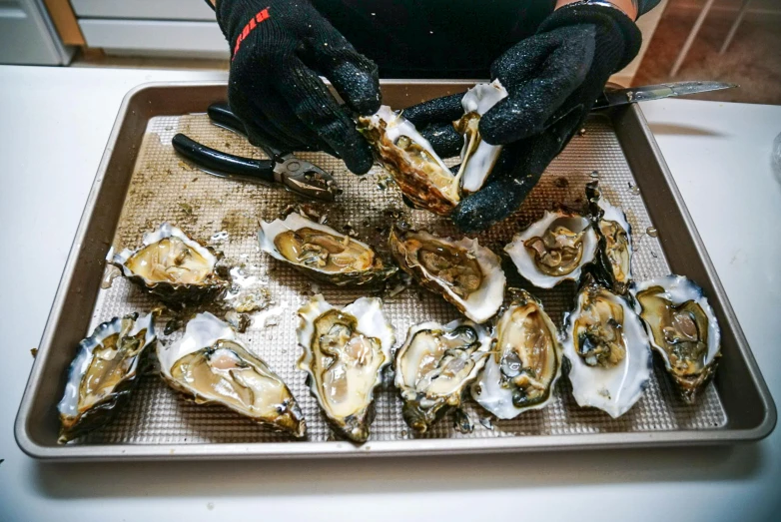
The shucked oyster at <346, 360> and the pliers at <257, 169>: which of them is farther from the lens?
The pliers.
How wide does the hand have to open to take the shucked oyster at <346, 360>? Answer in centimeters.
6.0 cm.
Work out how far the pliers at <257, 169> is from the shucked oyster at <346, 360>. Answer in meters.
0.175 m.
